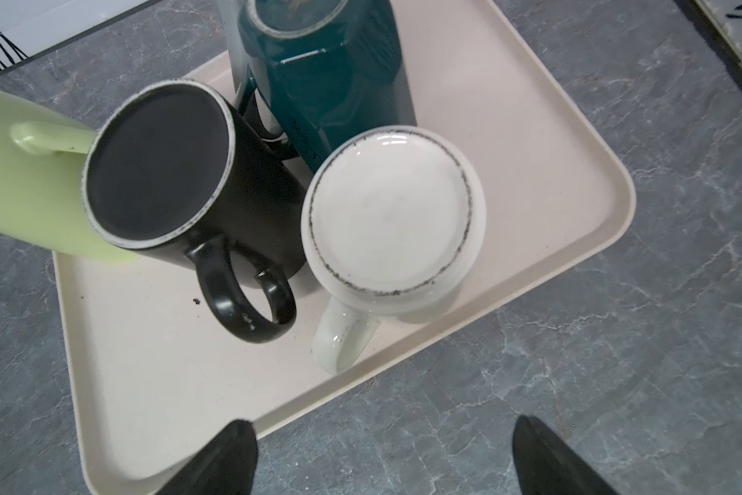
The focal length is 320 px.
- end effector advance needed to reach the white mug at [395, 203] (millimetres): 67
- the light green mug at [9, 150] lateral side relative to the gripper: left
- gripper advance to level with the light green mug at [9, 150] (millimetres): 104
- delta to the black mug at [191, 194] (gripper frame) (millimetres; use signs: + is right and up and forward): (-85, 47, 71)
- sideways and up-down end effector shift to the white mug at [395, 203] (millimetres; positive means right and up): (4, 44)
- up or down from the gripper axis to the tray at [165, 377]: down
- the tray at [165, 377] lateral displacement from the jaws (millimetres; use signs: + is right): -154
